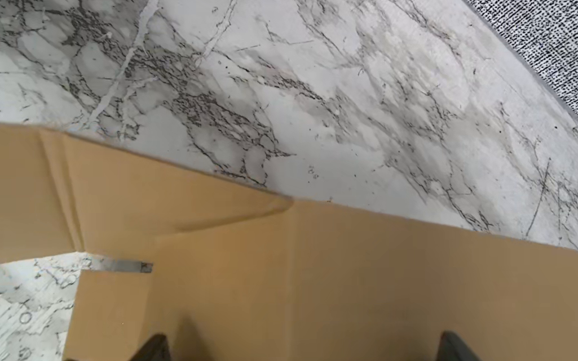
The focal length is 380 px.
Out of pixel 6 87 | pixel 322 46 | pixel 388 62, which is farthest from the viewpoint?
pixel 388 62

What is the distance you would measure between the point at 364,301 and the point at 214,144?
18.9 centimetres

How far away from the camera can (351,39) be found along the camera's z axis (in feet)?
1.079

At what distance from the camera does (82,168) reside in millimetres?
98

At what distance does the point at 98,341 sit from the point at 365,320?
0.151m

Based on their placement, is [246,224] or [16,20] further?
[16,20]

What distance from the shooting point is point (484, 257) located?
0.403 ft

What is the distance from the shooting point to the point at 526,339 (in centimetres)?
12.1

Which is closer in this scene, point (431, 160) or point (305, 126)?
point (305, 126)

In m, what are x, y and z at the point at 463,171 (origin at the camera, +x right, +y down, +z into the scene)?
(0.158, -0.009, 0.335)

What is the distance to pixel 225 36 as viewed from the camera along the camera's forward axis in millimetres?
287

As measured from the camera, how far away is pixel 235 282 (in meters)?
0.103

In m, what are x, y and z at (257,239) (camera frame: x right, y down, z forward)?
(-0.008, 0.014, 0.102)

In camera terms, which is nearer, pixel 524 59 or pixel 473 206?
pixel 473 206

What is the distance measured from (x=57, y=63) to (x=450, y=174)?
0.309m

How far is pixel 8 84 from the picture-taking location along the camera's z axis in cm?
23.2

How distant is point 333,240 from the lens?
0.325 feet

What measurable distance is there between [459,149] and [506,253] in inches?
9.20

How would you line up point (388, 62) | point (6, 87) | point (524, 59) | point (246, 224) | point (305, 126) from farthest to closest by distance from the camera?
point (524, 59), point (388, 62), point (305, 126), point (6, 87), point (246, 224)

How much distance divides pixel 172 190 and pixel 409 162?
25.3 cm

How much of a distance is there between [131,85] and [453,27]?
12.53 inches

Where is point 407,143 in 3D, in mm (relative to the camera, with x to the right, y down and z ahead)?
(104, -31, 322)

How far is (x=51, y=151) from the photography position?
9.2 cm
